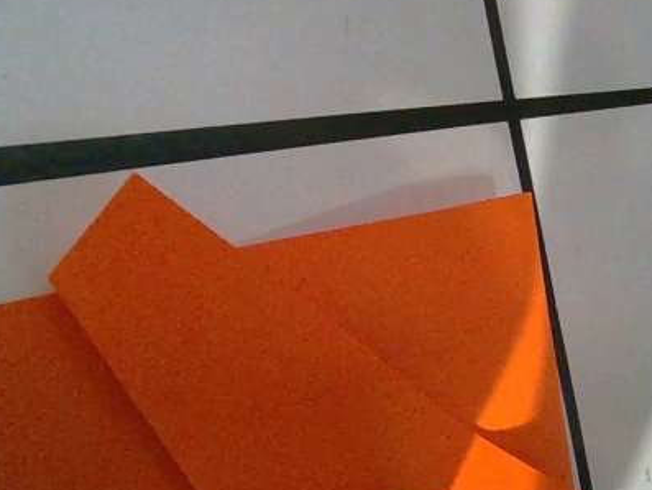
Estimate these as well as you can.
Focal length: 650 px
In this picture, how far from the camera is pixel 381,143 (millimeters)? About 103 mm
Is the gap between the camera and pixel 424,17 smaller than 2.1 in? No
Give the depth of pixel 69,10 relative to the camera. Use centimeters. About 7.8 cm
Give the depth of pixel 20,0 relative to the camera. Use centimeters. About 7.5 cm
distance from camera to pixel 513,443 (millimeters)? About 107 mm
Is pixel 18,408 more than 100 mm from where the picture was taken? No
